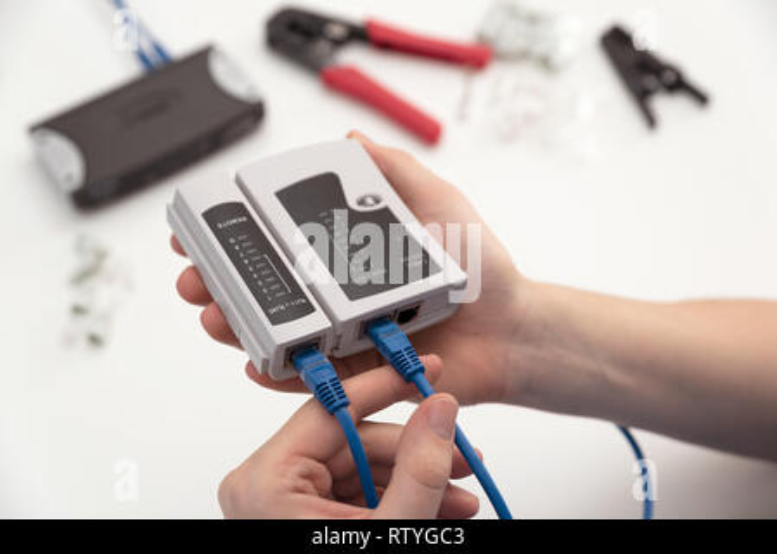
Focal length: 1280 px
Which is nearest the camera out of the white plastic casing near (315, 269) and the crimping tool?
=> white plastic casing
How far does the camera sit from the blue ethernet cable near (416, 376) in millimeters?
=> 513
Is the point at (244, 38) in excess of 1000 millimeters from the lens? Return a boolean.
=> False
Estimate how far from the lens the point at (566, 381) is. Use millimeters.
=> 601
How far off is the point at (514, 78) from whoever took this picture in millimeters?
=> 752
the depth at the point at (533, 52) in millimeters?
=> 758
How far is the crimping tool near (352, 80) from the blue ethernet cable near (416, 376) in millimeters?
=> 259
